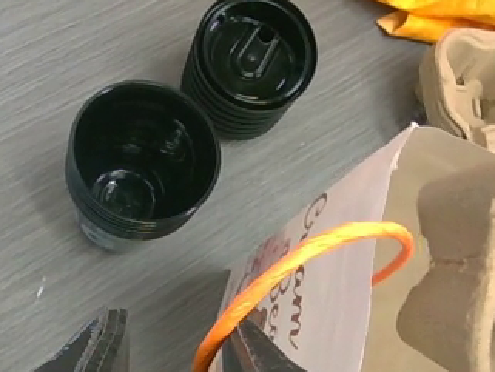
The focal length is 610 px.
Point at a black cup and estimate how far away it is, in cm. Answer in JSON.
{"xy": [142, 161], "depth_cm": 42.3}
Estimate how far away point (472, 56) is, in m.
0.532
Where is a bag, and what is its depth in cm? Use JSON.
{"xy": [333, 323], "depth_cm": 21.7}
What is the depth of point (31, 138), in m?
0.466
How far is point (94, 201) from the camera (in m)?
0.340
